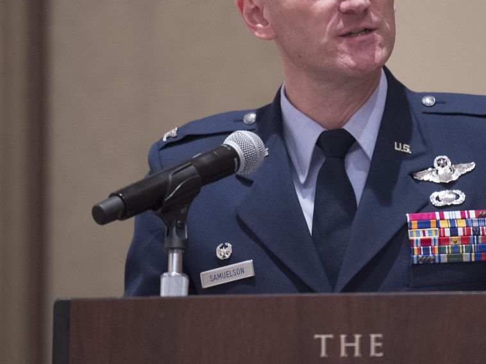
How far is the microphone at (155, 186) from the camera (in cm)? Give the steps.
Edges: (98, 224), (263, 141)
Actual size parallel to the image plane ≈ 20.5 cm
Apparent size = √((263 − 98)² + (224 − 141)²) = 185 px
Focal length ≈ 5300 px
Depth = focal length × actual size ÷ apparent size = 5300 × 20.5 ÷ 185 = 587.3 cm
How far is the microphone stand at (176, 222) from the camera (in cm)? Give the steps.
Edges: (184, 167), (167, 296)
Actual size parallel to the image plane ≈ 14.4 cm
Apparent size = √((184 − 167)² + (296 − 167)²) = 130 px
Depth = focal length × actual size ÷ apparent size = 5300 × 14.4 ÷ 130 = 587.1 cm
